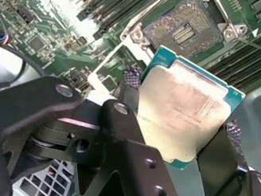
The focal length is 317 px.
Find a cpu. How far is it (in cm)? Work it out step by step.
Pixel: (186, 107)
Opposite edges: (139, 86), (214, 133)
Size in the image = √((214 − 139)² + (133 − 86)²) = 89 px
Physical size ≈ 4.2 cm
Depth = focal length × physical size / size in the image = 317 × 4.2 / 89 = 15.0 cm
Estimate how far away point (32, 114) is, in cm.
8.7
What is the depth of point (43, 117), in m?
0.09
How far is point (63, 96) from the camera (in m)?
0.10
